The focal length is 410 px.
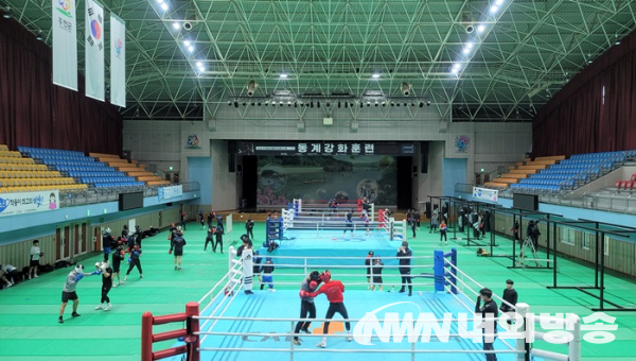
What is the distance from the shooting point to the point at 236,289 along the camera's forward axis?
41.0ft

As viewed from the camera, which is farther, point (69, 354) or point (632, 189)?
point (632, 189)

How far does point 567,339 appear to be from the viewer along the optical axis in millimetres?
6203

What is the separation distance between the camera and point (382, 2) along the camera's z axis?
78.2 feet

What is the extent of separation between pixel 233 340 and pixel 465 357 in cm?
462

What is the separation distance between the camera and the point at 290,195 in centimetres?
4378

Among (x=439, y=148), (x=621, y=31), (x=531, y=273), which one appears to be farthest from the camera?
(x=439, y=148)

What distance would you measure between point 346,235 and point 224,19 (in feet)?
47.6

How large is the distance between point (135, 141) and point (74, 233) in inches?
698

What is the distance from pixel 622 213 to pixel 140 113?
3658cm

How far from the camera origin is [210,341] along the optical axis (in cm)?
833

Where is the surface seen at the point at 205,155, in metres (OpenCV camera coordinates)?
(-10.23, -2.26, 37.09)

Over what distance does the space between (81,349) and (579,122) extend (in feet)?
108

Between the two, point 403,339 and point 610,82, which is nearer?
point 403,339

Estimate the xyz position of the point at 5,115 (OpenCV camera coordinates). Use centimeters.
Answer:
(-1626, -340, 2133)

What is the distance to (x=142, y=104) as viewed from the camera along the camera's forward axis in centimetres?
3662

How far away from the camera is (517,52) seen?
2833cm

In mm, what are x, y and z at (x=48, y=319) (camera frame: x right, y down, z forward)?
(-7782, 3990, 11812)

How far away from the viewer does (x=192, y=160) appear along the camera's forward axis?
37812 millimetres

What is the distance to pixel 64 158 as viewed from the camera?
83.3 feet

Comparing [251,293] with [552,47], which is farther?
[552,47]

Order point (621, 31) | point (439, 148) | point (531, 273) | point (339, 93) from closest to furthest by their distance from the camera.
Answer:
point (531, 273), point (621, 31), point (339, 93), point (439, 148)

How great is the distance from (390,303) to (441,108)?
28988 millimetres
